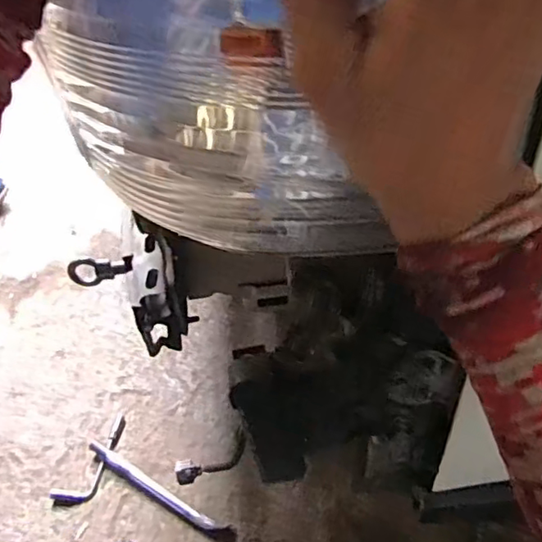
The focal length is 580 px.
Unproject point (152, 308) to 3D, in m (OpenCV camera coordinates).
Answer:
(-0.151, 0.052, 0.776)

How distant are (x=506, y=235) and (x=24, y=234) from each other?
159.1 centimetres

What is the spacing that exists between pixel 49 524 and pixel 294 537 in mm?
434

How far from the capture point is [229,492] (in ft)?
3.466

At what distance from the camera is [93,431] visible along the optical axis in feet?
3.759

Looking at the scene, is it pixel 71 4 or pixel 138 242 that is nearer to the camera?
pixel 71 4

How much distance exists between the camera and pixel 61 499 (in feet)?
3.471

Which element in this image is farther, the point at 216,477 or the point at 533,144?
the point at 216,477

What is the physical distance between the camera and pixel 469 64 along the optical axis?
17.4 cm

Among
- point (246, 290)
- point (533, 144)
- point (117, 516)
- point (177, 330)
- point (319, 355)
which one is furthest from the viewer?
point (117, 516)

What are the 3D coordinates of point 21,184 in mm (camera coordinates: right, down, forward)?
(-650, -219, 1628)

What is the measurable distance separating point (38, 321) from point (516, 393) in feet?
4.272

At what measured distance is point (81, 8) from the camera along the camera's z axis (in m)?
0.321

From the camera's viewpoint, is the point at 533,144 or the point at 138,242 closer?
the point at 533,144

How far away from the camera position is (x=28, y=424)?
46.16 inches

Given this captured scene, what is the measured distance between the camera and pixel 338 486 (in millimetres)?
1022

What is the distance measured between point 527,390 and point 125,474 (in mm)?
990

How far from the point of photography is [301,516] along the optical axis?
39.48 inches

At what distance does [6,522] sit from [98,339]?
1.349ft

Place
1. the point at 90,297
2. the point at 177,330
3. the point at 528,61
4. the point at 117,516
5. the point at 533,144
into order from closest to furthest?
the point at 528,61
the point at 533,144
the point at 177,330
the point at 117,516
the point at 90,297

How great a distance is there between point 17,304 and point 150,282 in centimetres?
78.0

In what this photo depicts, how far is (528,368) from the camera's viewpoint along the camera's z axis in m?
0.212

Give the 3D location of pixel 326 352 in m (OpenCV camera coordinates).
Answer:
(0.046, 0.067, 0.463)
